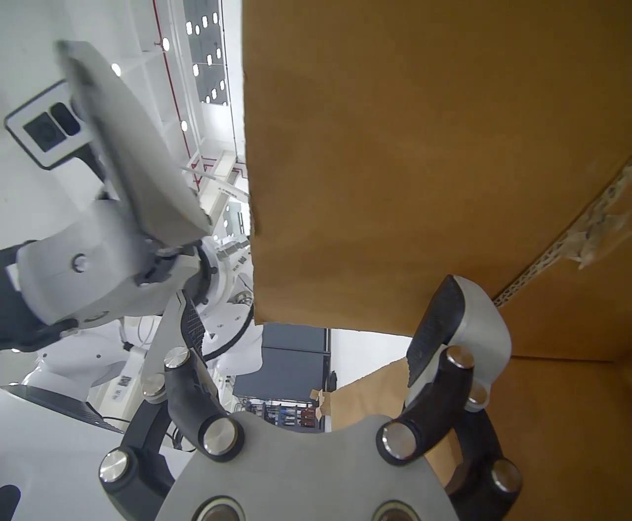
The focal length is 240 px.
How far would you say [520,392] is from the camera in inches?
5.28

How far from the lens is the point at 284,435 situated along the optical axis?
67 mm

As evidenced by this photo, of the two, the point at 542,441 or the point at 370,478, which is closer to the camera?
the point at 370,478

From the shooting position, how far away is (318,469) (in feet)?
0.209

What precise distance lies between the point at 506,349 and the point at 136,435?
12.2cm

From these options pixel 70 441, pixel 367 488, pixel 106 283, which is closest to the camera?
pixel 367 488

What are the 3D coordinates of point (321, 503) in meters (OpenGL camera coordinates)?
(0.003, -0.062, -0.061)

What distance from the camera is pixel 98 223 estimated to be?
0.339 feet

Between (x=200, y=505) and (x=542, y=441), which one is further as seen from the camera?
(x=542, y=441)

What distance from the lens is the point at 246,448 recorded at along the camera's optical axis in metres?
0.066

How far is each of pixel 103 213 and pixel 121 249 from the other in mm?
18

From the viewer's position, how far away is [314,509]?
0.061 m

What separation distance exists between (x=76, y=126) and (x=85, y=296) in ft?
0.342

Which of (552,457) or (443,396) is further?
(552,457)

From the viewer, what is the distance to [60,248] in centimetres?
10.2

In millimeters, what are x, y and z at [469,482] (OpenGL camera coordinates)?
(46, -63, -66)

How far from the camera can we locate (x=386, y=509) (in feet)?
0.195

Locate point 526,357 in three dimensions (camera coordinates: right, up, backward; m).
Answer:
(0.138, -0.061, -0.149)

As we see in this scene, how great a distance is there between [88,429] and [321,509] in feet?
1.249

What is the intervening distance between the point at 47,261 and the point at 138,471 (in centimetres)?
9.7

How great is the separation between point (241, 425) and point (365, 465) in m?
0.035

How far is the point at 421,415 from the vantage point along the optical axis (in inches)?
2.58

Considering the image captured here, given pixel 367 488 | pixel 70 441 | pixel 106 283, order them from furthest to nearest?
pixel 70 441
pixel 106 283
pixel 367 488
